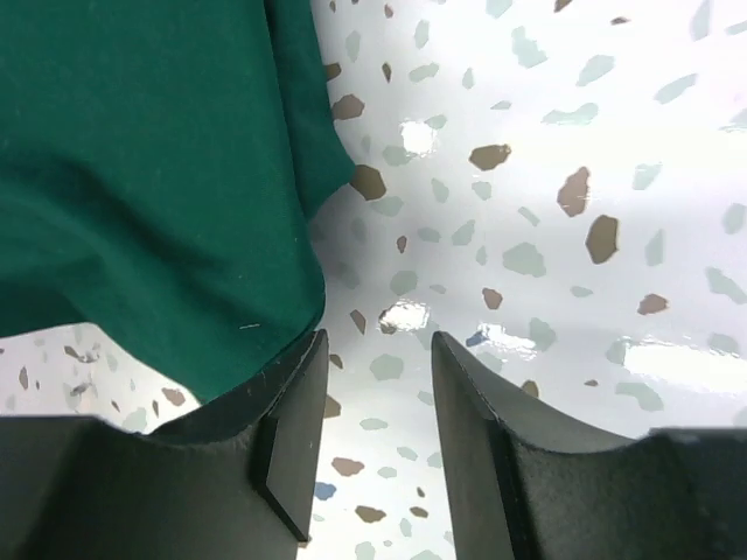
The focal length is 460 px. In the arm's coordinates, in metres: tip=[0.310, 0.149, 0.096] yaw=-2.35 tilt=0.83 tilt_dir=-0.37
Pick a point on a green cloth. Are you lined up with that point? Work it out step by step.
Green cloth: pixel (172, 152)
Spot straight below the gripper: (449, 302)
Error right in the image ≈ -0.106 m
Error up in the image ≈ 0.069 m
Image right, in the arm's axes = (cos(yaw), sin(yaw)) = (cos(-2.35), sin(-2.35)) = (-0.703, -0.711)
Image up, in the arm's axes = (-sin(yaw), cos(yaw)) = (0.711, -0.703)
Move = error right * image right + error up * image up = -0.106 * (-0.703, -0.711) + 0.069 * (0.711, -0.703) = (0.124, 0.027) m
Goal = tip + move = (0.310, 0.149) + (0.124, 0.027) = (0.434, 0.176) m
Length of the move = sqrt(0.124^2 + 0.027^2) = 0.127 m
Lined up (within 0.02 m)? 0.127 >= 0.02, so no
